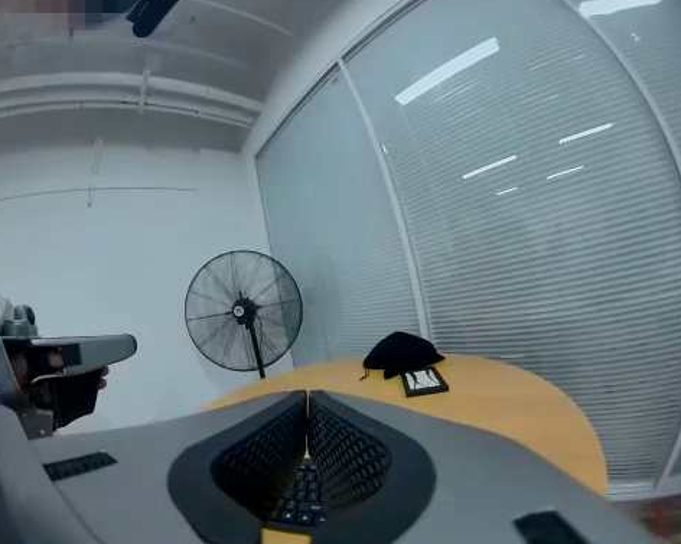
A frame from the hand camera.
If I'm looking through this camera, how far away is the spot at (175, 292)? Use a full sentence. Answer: The spot at (175, 292) has a depth from the camera of 122.2 cm.
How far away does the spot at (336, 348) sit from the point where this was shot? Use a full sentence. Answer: Along the camera's viewing axis, the spot at (336, 348) is 126.9 cm out.
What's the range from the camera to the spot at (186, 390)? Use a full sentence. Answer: The camera sees the spot at (186, 390) at a depth of 110.5 cm.
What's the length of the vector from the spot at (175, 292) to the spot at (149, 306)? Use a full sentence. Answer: The spot at (175, 292) and the spot at (149, 306) sit about 19.9 cm from each other.
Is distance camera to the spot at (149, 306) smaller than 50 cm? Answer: No
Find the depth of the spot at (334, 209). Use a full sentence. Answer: From the lens, the spot at (334, 209) is about 119.1 cm away.
